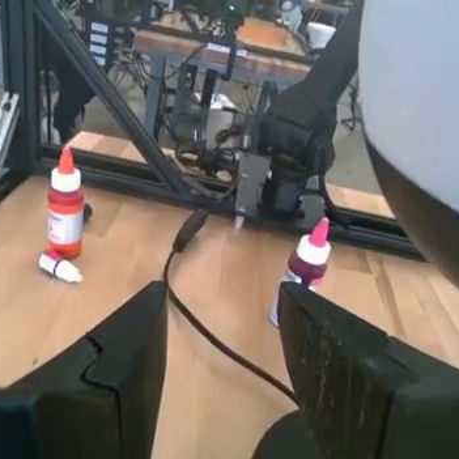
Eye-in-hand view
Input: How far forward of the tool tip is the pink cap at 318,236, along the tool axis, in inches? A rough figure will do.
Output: 10 in or so.
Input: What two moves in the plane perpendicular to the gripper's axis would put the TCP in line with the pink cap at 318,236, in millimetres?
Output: The gripper should go 101 mm to the right and 75 mm down.
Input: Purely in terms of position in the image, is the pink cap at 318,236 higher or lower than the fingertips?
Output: In the image, the pink cap at 318,236 appears higher than the fingertips.
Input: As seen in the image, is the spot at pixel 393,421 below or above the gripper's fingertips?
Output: The spot at pixel 393,421 appears below the gripper's fingertips in the image.
